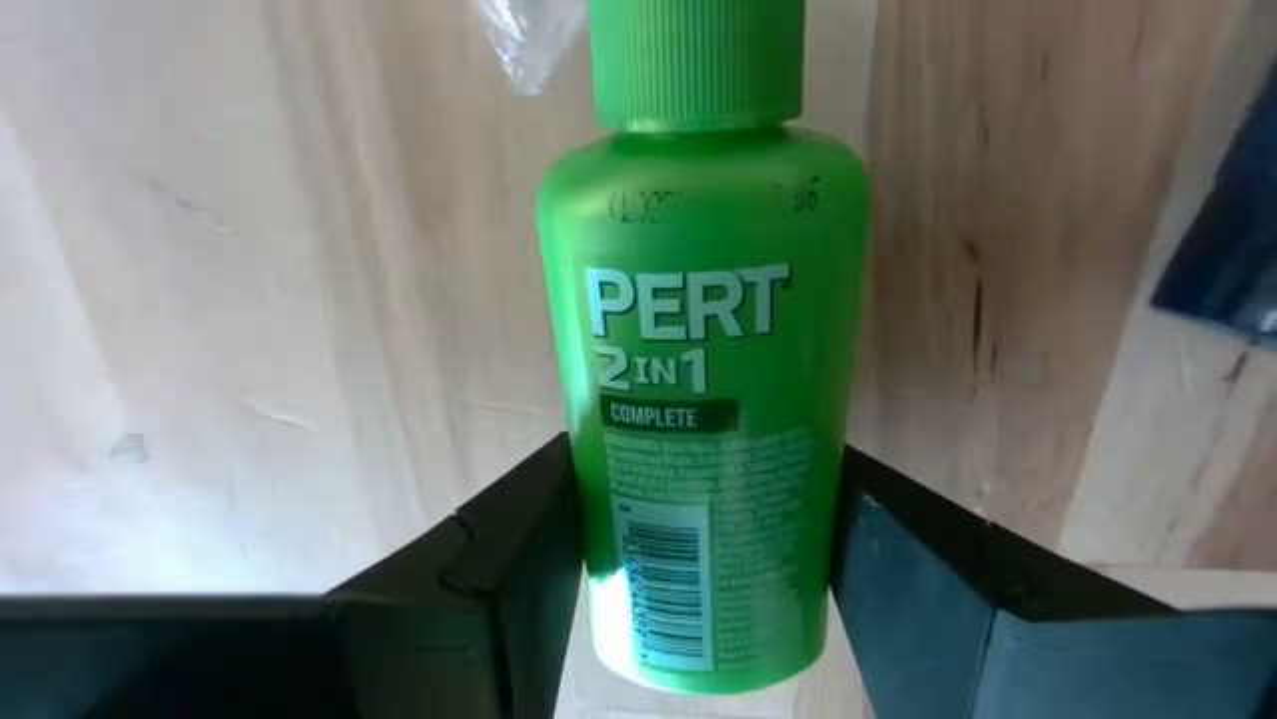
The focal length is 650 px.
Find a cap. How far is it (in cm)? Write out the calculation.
Location: (699, 60)
Opposite edges: (593, 65), (801, 65)
Size in pixels = 801 - 593 = 208 px
True size ~ 2.2 cm
Distance from the camera = focal length * true size / size in pixels = 650 * 2.2 / 208 = 6.9 cm
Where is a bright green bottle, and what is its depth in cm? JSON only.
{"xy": [697, 360], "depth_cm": 7.0}
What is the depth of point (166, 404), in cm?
12.0
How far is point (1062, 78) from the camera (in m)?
0.09
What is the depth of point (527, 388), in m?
0.11
